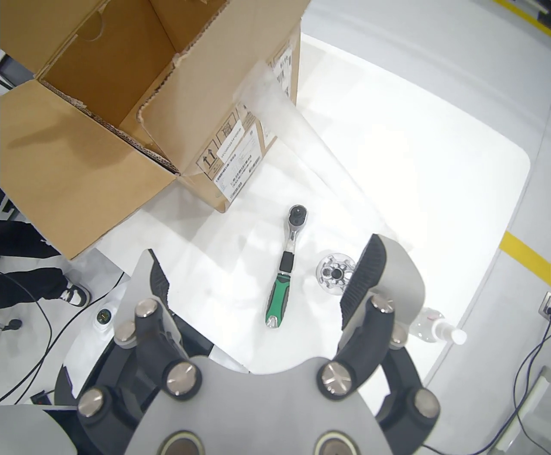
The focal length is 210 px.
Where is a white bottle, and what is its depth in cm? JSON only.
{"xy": [431, 327], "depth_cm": 22.0}
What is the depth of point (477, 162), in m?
0.34
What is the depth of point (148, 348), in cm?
6.8
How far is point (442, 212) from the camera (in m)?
0.34
